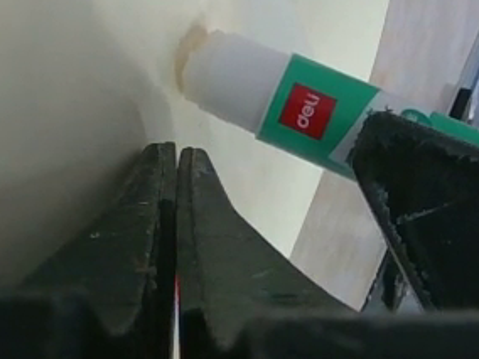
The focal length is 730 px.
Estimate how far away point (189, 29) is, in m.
0.152
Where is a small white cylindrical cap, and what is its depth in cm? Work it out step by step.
Location: (231, 71)
Edges: (186, 58), (272, 94)
Size in pixels = √((272 − 186)² + (94 − 58)²) = 93 px
Physical size ≈ 2.0 cm
Depth = focal length × physical size ÷ size in pixels = 730 × 2.0 ÷ 93 = 15.7 cm
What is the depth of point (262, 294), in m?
0.076
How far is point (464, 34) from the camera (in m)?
0.551
